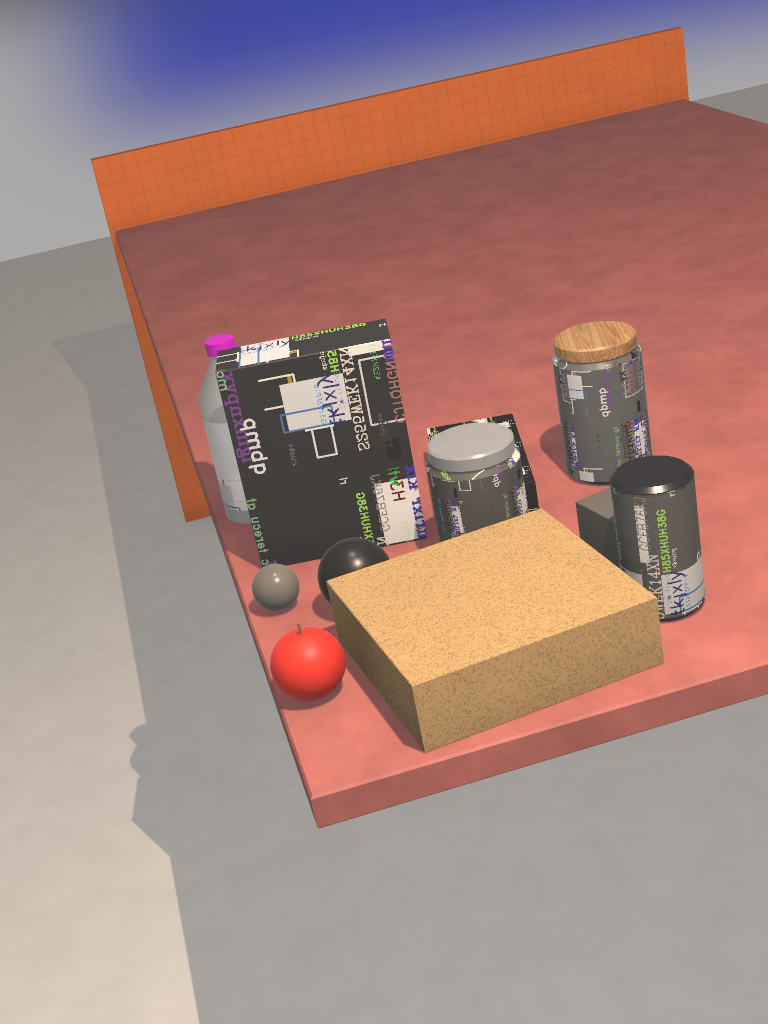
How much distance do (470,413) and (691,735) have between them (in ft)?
2.339

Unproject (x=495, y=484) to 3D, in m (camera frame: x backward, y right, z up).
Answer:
(-1.250, 0.097, 0.024)

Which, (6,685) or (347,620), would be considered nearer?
(347,620)

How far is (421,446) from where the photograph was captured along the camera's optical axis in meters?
1.577

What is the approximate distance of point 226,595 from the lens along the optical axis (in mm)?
2728

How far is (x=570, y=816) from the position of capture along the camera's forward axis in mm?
1967

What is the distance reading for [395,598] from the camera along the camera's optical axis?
1.156m

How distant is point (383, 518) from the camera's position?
53.61 inches

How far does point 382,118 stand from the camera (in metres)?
2.830

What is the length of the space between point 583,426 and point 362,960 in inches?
31.00

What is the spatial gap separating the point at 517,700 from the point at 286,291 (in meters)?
1.257

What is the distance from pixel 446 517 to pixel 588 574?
181 millimetres

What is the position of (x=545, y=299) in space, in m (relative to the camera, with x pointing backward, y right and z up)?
(-1.956, 0.220, 0.289)

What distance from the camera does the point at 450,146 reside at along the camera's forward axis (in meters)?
2.884

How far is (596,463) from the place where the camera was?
4.584 feet

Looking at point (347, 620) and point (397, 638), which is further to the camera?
point (347, 620)

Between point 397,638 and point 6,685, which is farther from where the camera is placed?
point 6,685
